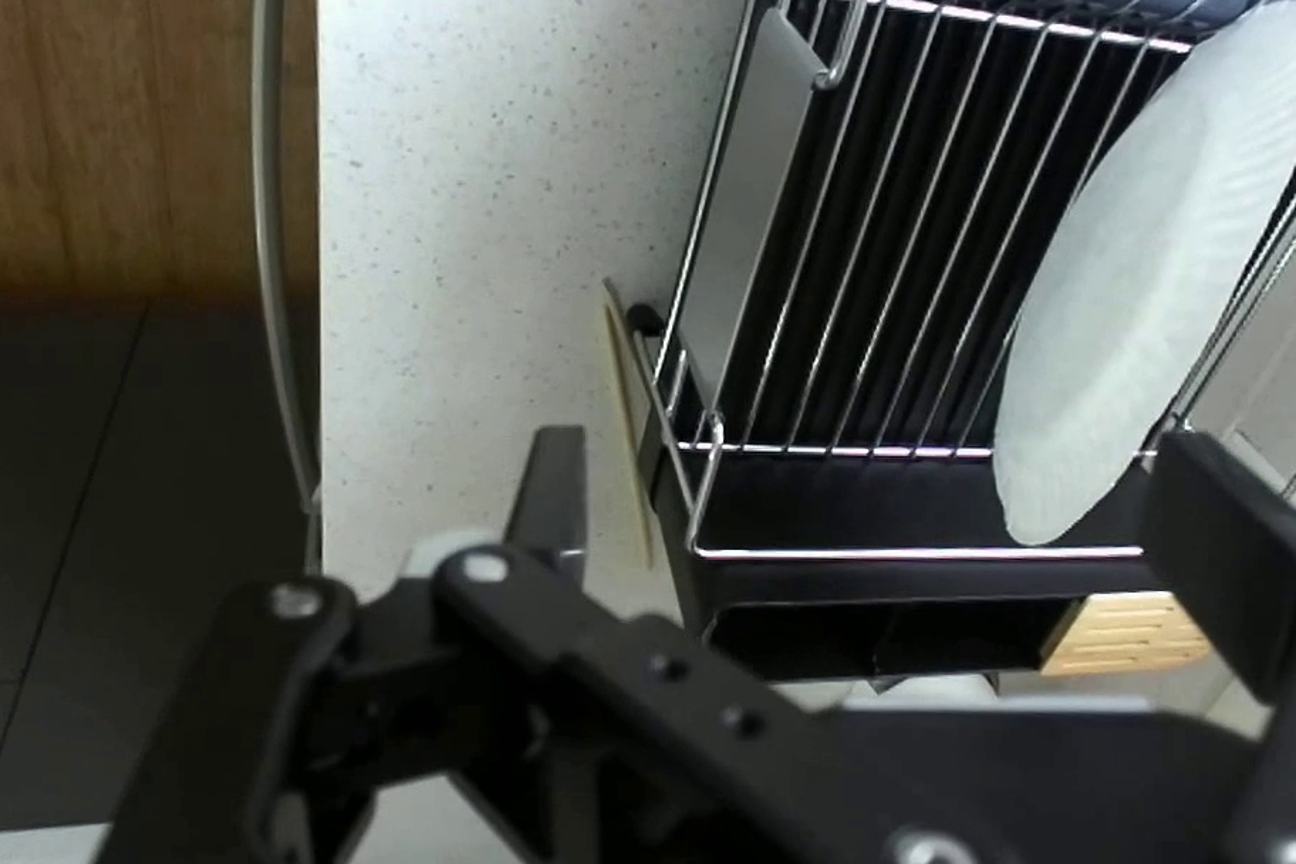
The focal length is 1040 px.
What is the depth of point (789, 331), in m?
0.495
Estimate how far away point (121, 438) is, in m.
1.205
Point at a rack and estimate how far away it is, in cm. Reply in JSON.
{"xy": [888, 223], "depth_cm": 47.3}
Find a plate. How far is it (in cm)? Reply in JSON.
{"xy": [1154, 282], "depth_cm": 34.0}
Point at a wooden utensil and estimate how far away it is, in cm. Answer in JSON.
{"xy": [1124, 633], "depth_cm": 53.1}
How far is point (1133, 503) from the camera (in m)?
0.569
